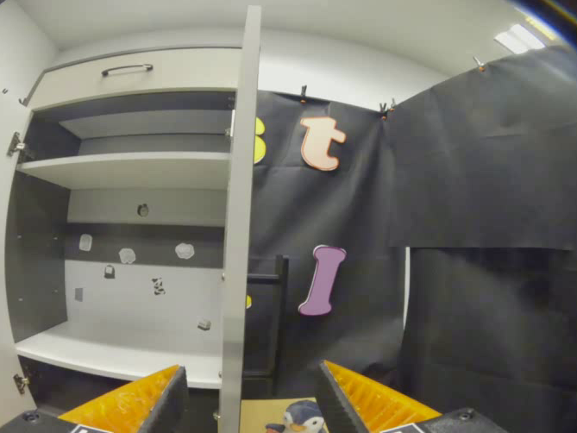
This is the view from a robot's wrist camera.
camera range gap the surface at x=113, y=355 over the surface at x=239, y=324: 26.2 cm
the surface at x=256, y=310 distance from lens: 93.4 cm
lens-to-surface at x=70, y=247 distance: 59.7 cm
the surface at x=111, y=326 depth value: 62.3 cm
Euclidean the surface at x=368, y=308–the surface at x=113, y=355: 89.9 cm
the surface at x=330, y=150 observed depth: 112.4 cm
